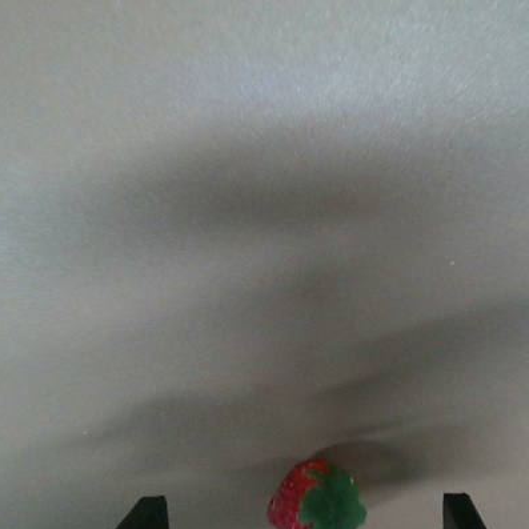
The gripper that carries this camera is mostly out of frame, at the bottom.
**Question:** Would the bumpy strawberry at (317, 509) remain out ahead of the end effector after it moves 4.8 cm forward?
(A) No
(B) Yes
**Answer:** (A) No

